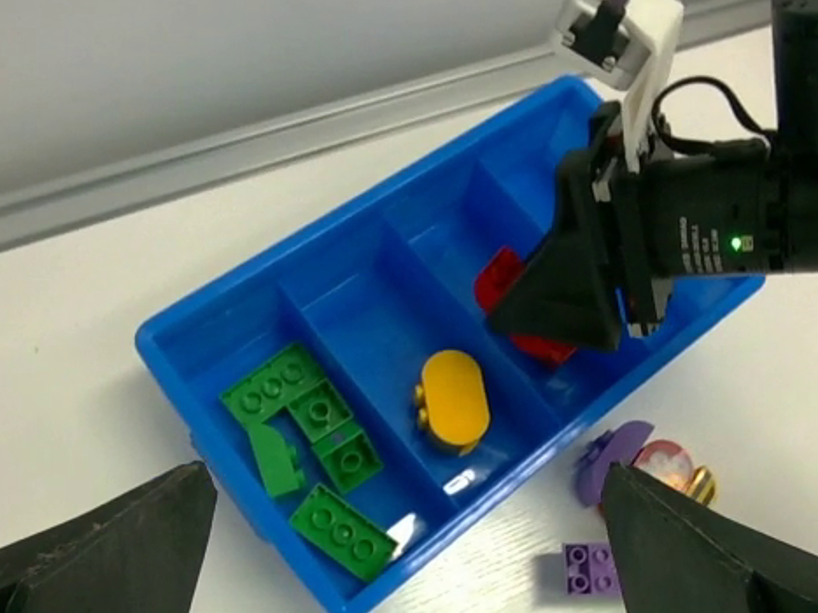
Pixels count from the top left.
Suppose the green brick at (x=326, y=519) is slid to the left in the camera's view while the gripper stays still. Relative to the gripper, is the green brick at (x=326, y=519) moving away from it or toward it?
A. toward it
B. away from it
B. away from it
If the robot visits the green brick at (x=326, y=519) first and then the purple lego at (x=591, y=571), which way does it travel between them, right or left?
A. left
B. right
B. right
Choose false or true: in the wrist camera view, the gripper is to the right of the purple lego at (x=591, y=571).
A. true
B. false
B. false
